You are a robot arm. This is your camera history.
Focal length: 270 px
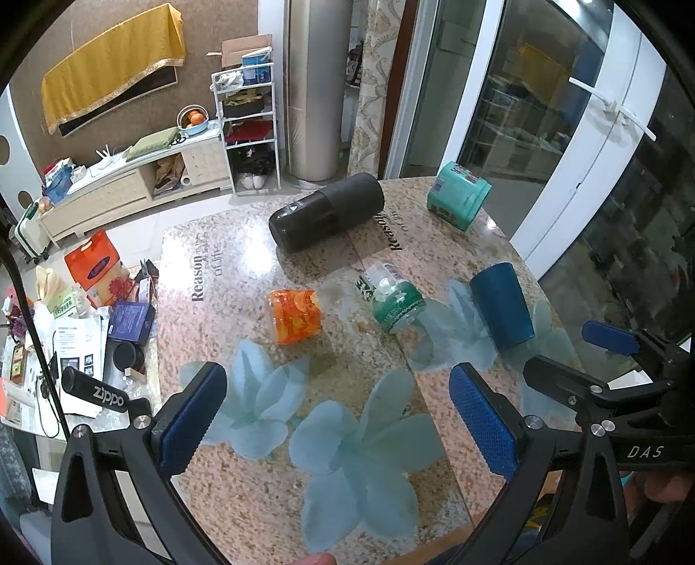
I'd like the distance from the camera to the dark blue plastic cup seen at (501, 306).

around 32.0 cm

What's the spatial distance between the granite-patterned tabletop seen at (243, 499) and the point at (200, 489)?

around 5.5 cm

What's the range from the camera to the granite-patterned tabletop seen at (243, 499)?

around 21.9 cm

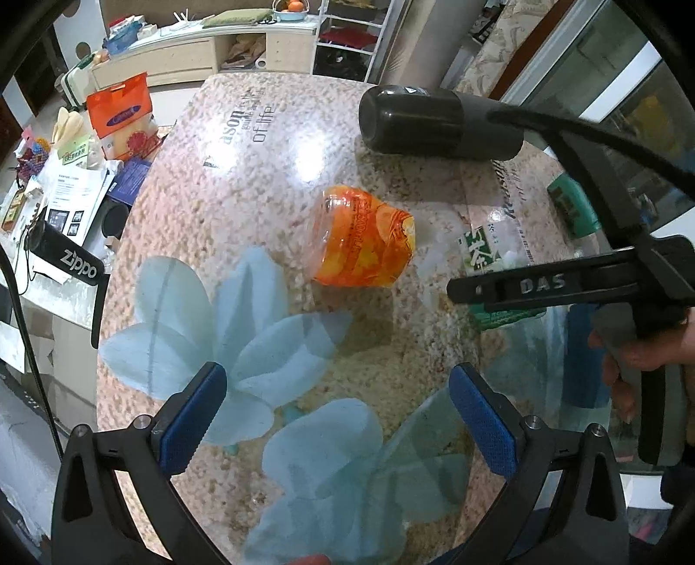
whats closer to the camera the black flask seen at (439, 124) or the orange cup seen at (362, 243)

the orange cup

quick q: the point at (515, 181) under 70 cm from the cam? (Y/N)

Y

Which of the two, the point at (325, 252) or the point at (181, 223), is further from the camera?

the point at (181, 223)

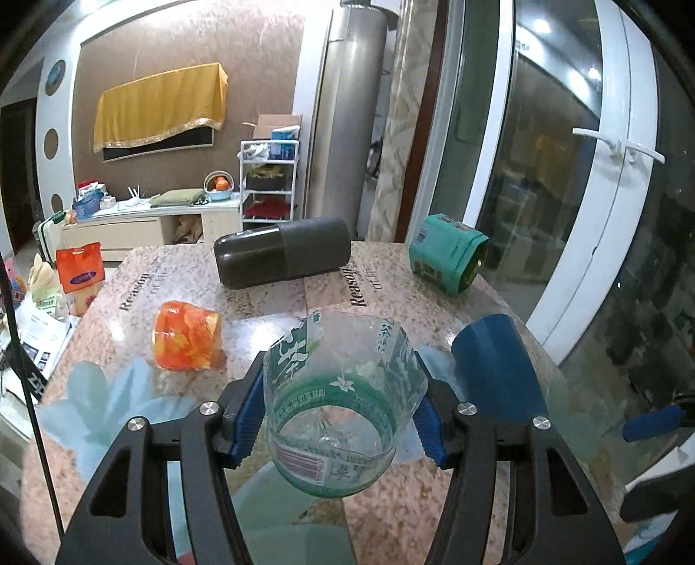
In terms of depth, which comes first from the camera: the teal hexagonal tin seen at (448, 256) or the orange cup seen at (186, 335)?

the orange cup

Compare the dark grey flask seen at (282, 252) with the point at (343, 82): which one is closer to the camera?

the dark grey flask seen at (282, 252)

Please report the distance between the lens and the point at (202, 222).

around 153.4 cm

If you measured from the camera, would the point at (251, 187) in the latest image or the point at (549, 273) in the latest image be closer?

the point at (251, 187) in the latest image

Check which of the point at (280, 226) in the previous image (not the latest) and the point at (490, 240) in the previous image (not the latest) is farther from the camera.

the point at (280, 226) in the previous image (not the latest)

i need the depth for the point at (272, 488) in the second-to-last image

around 15.0 cm

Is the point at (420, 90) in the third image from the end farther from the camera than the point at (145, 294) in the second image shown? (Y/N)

Y

